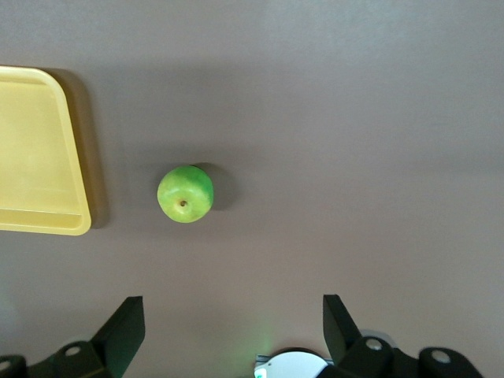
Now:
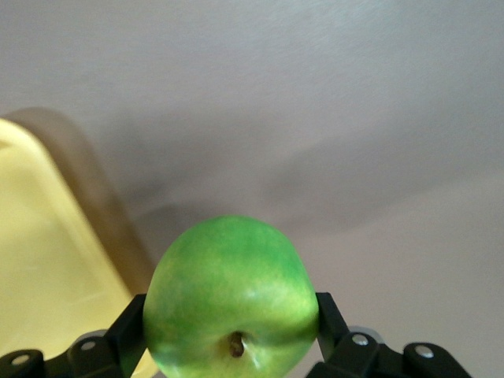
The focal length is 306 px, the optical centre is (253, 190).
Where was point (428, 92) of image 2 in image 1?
[270, 142]
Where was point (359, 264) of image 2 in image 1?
[215, 218]
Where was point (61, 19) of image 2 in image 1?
[98, 37]
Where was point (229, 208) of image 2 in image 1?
[154, 160]
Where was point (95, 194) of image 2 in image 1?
[86, 126]
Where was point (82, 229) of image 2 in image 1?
[72, 142]
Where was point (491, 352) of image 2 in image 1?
[277, 296]
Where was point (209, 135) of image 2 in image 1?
[154, 120]
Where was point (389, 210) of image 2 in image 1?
[237, 195]
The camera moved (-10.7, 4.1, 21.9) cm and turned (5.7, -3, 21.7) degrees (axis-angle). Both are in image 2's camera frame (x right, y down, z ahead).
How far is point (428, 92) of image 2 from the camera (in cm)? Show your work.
In image 1: (270, 142)
Lens distortion: small
With the camera's turn undone = (270, 142) rotated by (-5.7, 3, -21.7) degrees = (272, 166)
Disparity in x = 272 − 428 = -156 px
Pixels from centre = 272 − 253 = 19 px
Depth = (focal length × move right − pixels from centre × move ahead) ÷ disparity = (306 × (-10.7) − 19 × 21.9) ÷ (-156) = (-3274.2 − 416.1) ÷ (-156) = -3690.3 ÷ (-156) = 23.7 cm
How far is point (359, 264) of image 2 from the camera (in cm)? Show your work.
In image 1: (215, 218)
Lens distortion: small
With the camera's turn undone = (215, 218) rotated by (-5.7, 3, -21.7) degrees = (249, 257)
Disparity in x = 249 − 359 = -110 px
Pixels from centre = 249 − 253 = -4 px
Depth = (focal length × move right − pixels from centre × move ahead) ÷ disparity = (306 × (-10.7) − (-4) × 21.9) ÷ (-110) = (-3274.2 − (-87.6)) ÷ (-110) = -3186.6 ÷ (-110) = 29.0 cm
